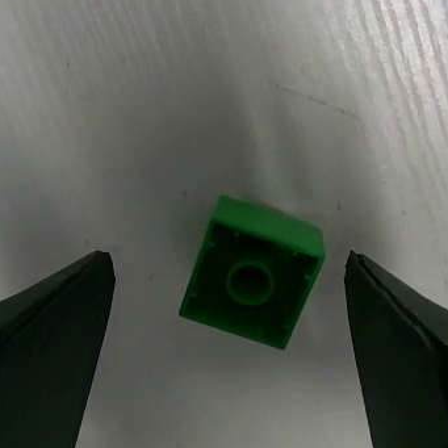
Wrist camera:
Relative to the gripper, how far over to the left or right is the green lego at x=259, y=259 (centimetres)?
Answer: About 0.9 centimeters right.
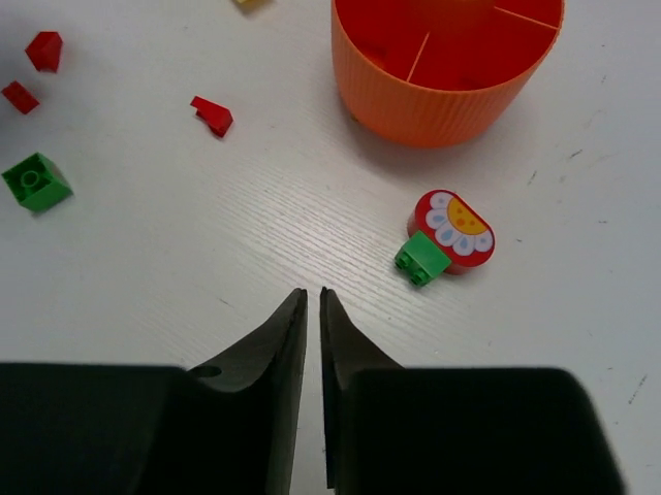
Relative to the gripper, how far over to the left or right is the orange bowl at x=444, y=74 (centimetres)?
Answer: About 8.7 centimeters right.
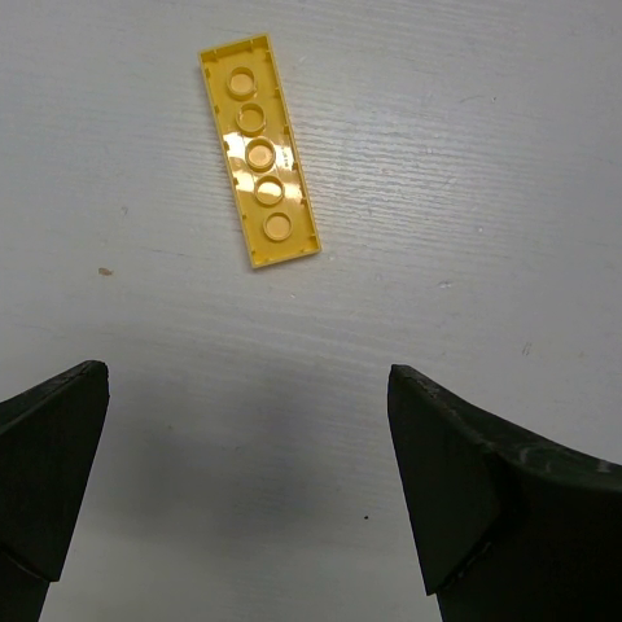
Relative to the gripper, how far over to the left or right is the yellow lego plate at x=240, y=71 (centimetres)?
Answer: About 0.6 centimeters left.
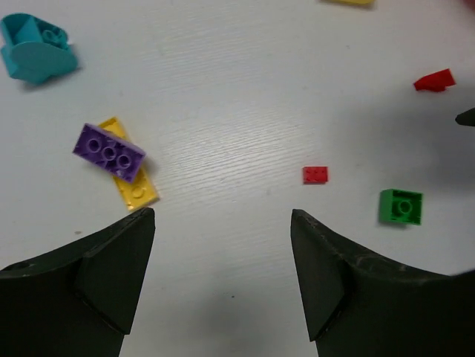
Relative to the gripper, how far over to the left or right is the green brick at x=399, y=206 (centimetres)?
Answer: About 16.9 centimeters right.
